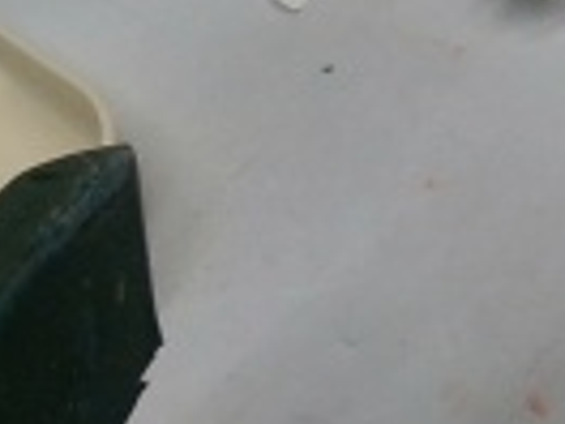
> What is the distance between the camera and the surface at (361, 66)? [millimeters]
About 212 mm.
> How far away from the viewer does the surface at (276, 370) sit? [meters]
About 0.170 m.
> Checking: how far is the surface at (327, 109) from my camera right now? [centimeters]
About 20.7 cm.
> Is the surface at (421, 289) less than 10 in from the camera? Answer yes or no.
Yes.
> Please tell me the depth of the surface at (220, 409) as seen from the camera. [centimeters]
About 16.9 cm.
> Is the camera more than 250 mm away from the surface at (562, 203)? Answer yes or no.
No.
